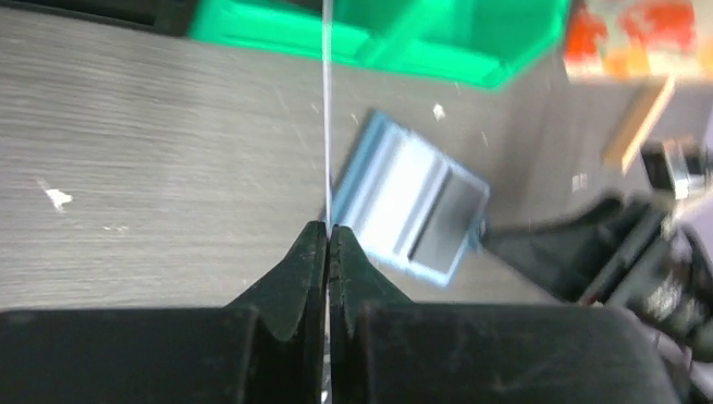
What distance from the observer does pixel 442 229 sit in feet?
1.354

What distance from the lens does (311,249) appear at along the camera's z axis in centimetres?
12.2

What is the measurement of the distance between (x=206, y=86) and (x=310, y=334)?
0.237 m

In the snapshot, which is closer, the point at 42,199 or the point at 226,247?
the point at 42,199

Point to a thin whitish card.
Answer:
[327, 81]

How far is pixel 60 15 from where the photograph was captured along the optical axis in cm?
22.8

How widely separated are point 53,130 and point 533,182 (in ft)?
1.371

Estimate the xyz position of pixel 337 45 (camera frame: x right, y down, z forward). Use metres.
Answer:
(-0.012, -0.096, 0.283)

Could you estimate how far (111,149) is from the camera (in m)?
0.258

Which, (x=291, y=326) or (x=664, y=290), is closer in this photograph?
(x=291, y=326)

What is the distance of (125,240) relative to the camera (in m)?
0.275

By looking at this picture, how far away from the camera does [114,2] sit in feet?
0.676

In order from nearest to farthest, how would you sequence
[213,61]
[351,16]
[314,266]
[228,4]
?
[314,266] → [228,4] → [213,61] → [351,16]

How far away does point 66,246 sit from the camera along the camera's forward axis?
0.258m

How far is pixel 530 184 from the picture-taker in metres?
0.480

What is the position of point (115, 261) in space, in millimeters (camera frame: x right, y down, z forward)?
(-144, 36, 275)

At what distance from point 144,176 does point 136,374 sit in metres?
0.267

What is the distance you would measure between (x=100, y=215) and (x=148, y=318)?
0.871 feet
